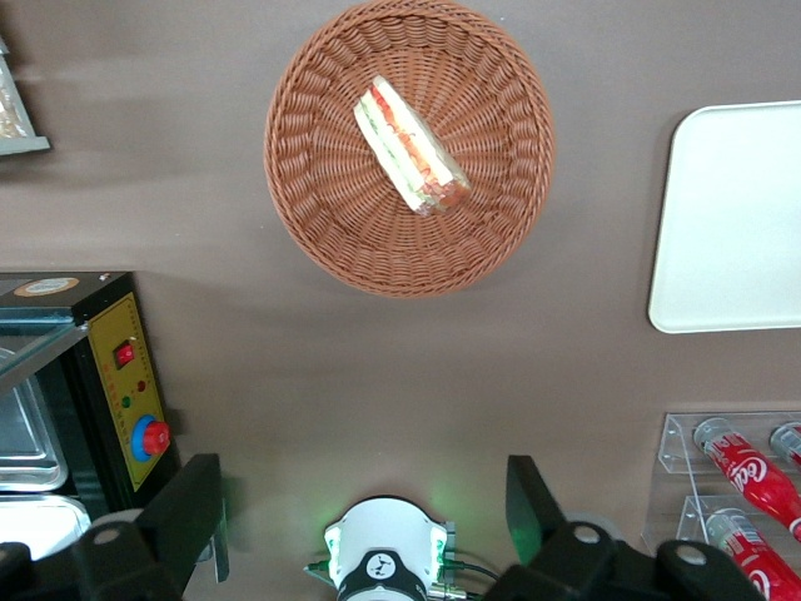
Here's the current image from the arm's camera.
### Looking down the gripper's axis, how far ahead of the tips is the round reddish-brown basket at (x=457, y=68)? Give it in centimeters.
I'd say 37.5cm.

### Are the gripper fingertips closer than 18cm to the sandwich?
No.

### Could you work out how far sideways the hand has to go to line up with the round reddish-brown basket? Give it in centimeters.
6.9cm right or so.

